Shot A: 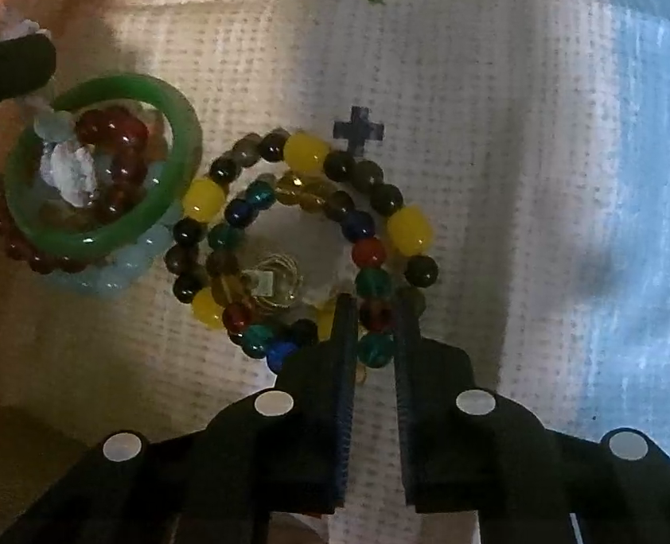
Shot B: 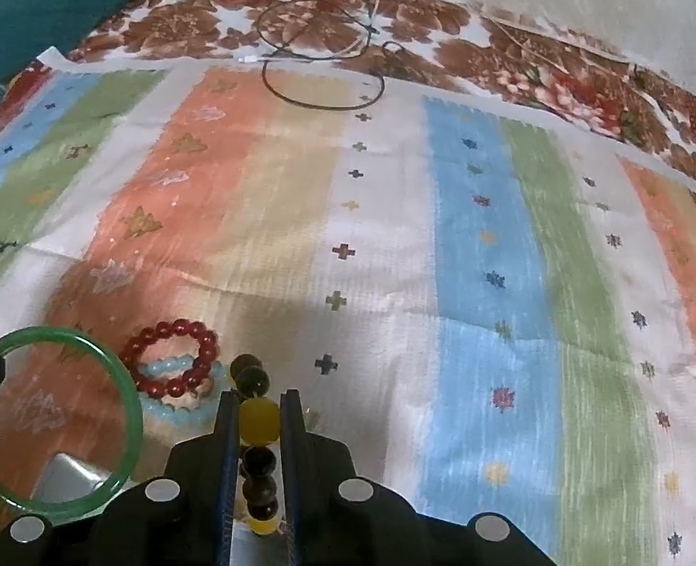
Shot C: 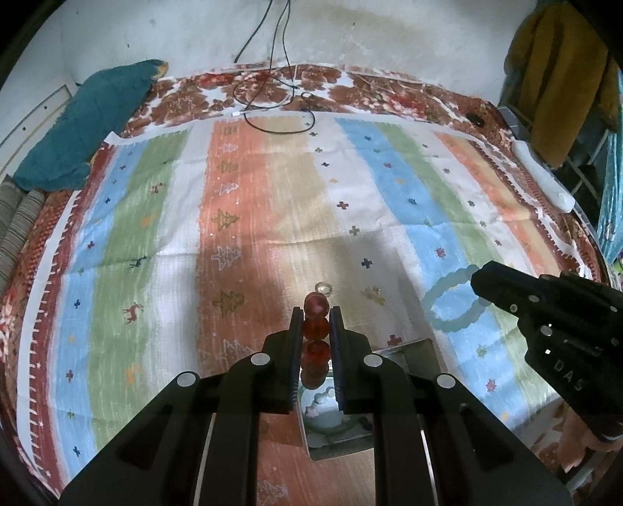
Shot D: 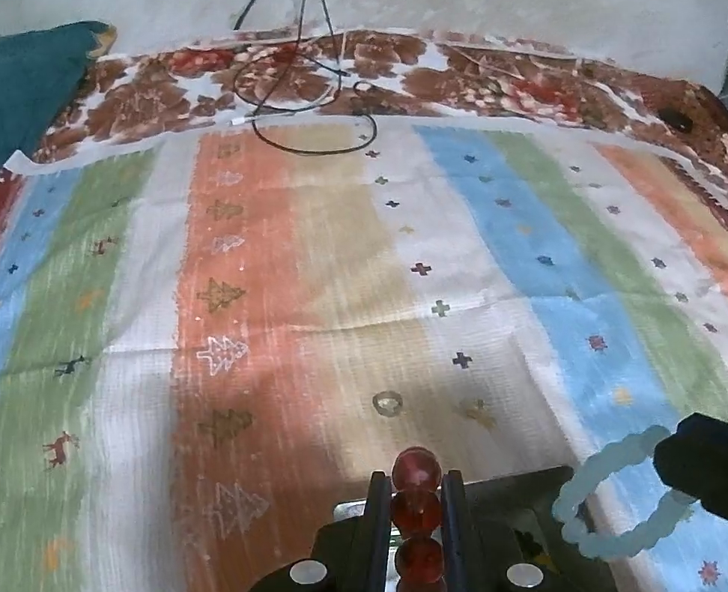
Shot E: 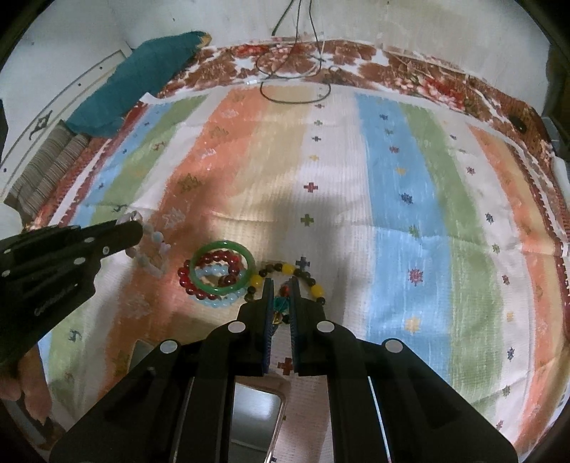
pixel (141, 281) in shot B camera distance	33 centimetres
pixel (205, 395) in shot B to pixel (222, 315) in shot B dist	7 centimetres
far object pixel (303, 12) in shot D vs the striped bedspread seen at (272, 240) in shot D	pixel (303, 12) in shot D
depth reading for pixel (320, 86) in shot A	15 centimetres
